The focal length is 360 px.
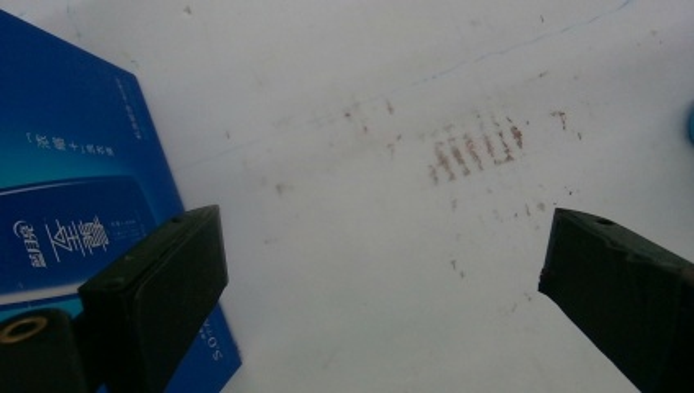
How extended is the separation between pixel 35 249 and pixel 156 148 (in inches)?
5.22

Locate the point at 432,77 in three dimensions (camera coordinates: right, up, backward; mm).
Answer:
(63, 88, -262)

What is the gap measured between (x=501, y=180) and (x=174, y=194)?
0.248 meters

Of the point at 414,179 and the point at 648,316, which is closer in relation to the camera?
the point at 648,316

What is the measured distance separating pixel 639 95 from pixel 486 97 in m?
0.106

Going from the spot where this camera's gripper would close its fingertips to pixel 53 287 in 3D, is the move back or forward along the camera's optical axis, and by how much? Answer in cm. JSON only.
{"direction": "forward", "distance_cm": 4.2}

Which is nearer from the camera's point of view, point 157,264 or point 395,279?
point 157,264

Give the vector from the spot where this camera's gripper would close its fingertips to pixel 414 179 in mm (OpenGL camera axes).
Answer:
(41, 21, -153)

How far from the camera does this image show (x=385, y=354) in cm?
27.5

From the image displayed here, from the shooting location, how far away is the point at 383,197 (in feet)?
0.881

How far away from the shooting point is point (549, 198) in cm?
25.9

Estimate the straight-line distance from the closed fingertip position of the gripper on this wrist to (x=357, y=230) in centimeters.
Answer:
15.9

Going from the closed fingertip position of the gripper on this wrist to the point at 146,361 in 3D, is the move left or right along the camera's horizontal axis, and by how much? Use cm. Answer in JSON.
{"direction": "left", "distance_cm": 4.6}

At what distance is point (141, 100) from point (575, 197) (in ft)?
1.101

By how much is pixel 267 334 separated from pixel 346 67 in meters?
0.216

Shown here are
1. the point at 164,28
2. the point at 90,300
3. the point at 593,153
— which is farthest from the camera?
the point at 164,28

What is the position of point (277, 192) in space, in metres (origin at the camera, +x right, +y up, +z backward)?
(-0.054, 0.004, -0.275)

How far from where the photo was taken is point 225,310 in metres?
0.283

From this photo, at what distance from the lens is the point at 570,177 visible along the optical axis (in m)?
0.257

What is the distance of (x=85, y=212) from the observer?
7.32 inches

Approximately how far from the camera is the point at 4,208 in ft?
0.480

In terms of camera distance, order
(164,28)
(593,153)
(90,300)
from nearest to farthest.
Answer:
(90,300) → (593,153) → (164,28)

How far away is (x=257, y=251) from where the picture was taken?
0.913ft

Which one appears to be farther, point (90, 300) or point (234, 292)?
point (234, 292)

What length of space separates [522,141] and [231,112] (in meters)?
0.220

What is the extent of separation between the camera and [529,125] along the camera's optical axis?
25.8cm

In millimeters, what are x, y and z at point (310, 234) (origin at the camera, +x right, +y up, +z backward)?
(-29, -29, -274)
